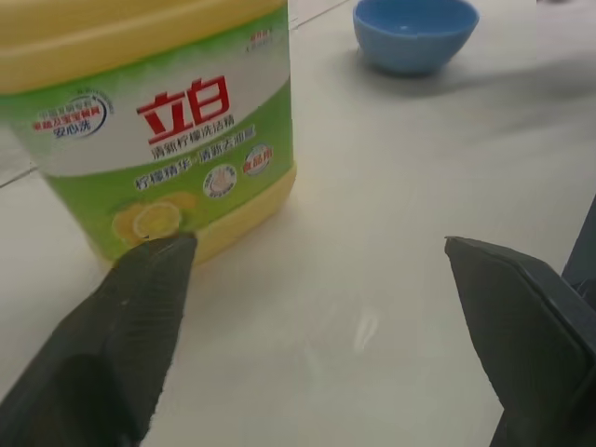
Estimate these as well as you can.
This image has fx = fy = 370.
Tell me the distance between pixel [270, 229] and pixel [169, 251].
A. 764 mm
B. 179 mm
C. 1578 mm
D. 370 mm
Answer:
B
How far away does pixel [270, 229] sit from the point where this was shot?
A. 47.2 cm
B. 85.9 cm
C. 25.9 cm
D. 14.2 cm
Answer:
C
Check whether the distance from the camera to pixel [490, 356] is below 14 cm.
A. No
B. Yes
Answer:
B
